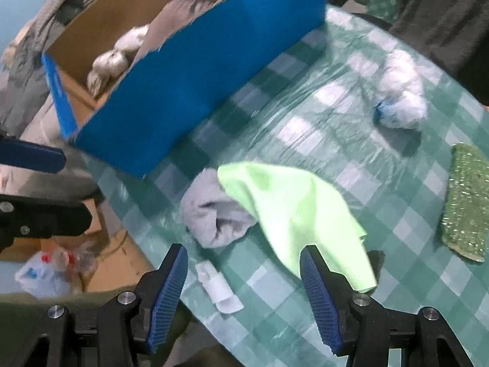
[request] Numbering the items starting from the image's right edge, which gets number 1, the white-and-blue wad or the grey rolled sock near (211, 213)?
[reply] the white-and-blue wad
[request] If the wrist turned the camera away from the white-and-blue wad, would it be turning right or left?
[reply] left
